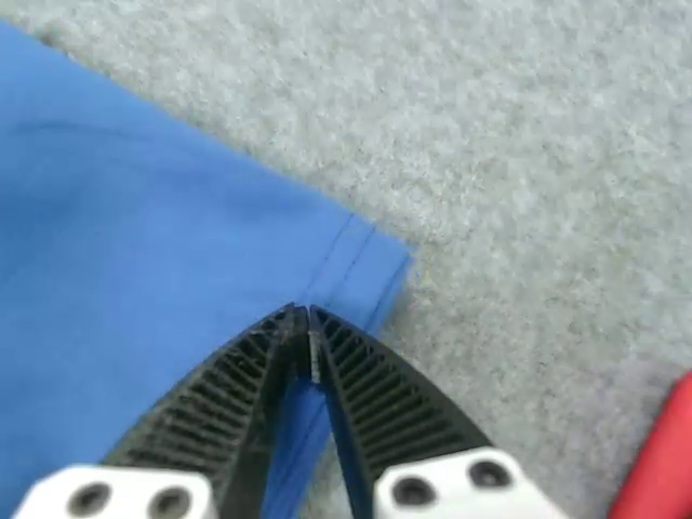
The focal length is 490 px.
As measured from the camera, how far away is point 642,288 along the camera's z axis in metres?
0.178

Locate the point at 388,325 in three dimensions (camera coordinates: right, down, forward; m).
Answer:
(0.016, 0.024, 0.166)

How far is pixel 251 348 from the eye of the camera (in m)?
0.115

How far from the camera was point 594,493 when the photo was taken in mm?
171

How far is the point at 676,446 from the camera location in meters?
0.165

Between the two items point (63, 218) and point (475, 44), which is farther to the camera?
point (475, 44)

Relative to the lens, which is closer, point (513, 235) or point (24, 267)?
point (24, 267)

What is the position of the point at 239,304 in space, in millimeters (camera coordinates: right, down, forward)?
(-30, 15, 146)

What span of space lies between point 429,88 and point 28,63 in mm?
130

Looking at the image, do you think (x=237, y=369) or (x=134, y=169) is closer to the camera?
(x=237, y=369)

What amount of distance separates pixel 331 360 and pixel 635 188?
0.138 m

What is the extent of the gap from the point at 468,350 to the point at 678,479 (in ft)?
0.268

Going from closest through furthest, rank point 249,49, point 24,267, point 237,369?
point 237,369
point 24,267
point 249,49

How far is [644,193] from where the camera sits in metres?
0.181

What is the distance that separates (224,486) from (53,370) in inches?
3.59

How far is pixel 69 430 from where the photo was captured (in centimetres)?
14.1

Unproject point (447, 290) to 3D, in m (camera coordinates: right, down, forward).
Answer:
(0.037, 0.012, 0.169)

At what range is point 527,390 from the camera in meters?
0.171

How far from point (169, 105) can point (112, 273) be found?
2.28 inches

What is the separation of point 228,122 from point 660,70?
0.161m

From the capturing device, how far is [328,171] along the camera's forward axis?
0.167m

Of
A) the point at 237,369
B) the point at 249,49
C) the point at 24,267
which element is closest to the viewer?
the point at 237,369

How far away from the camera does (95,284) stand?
145mm
